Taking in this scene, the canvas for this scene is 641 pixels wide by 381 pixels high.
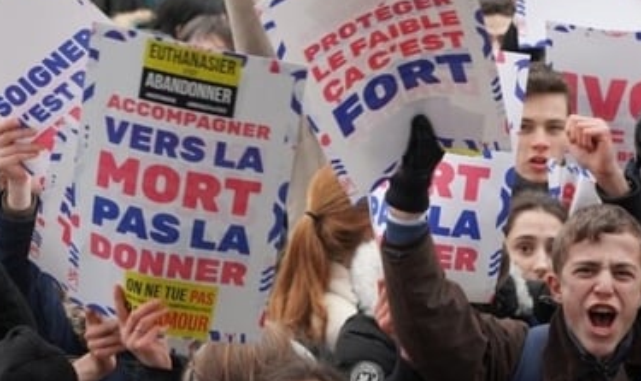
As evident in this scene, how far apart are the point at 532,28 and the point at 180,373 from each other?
4.05 meters

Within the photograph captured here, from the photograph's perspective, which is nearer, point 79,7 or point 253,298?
point 253,298

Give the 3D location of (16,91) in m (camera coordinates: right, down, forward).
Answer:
(-0.94, -0.31, 8.39)

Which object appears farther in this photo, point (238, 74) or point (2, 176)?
point (2, 176)

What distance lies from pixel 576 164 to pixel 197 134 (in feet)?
6.97

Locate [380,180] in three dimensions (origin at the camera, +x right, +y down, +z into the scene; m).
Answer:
(0.15, -0.03, 6.79)

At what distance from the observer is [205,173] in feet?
20.9

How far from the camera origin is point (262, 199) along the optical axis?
6435mm

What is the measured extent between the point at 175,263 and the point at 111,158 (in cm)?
29

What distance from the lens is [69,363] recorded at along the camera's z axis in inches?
247

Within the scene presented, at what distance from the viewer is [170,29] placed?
11625 millimetres

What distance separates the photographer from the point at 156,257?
638 centimetres

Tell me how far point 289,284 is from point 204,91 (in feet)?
4.99

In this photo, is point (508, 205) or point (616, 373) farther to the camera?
point (508, 205)

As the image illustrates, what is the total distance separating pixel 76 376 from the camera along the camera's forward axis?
249 inches

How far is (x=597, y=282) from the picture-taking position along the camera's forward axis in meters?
6.75

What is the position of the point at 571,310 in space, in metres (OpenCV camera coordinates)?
(0.63, 0.30, 6.79)

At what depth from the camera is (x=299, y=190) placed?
359 inches

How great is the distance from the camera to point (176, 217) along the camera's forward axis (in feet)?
21.0

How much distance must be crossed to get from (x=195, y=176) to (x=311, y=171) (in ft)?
9.00

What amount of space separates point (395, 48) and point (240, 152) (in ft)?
2.08
